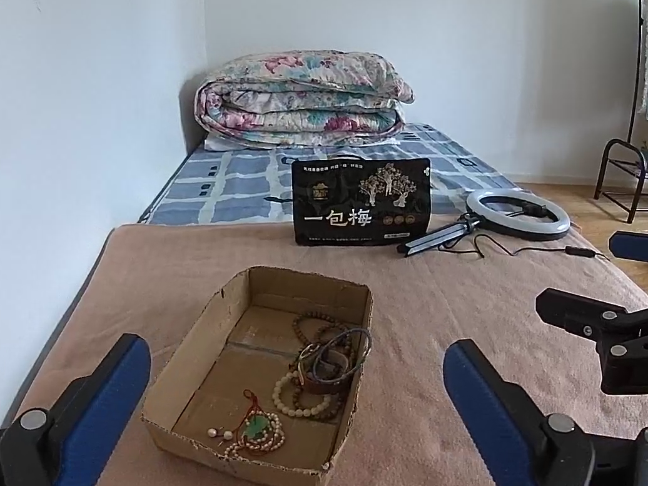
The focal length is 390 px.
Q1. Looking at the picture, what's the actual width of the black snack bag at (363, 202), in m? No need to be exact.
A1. 0.15 meters.

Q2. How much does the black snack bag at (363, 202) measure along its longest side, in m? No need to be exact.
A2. 0.24 meters.

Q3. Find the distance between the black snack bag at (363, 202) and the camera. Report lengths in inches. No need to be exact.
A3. 25 inches.

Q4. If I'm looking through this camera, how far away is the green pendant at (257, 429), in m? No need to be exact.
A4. 0.33 meters.

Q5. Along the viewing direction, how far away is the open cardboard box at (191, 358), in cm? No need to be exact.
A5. 38 centimeters.

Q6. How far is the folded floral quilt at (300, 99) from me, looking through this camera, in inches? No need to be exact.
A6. 49 inches.

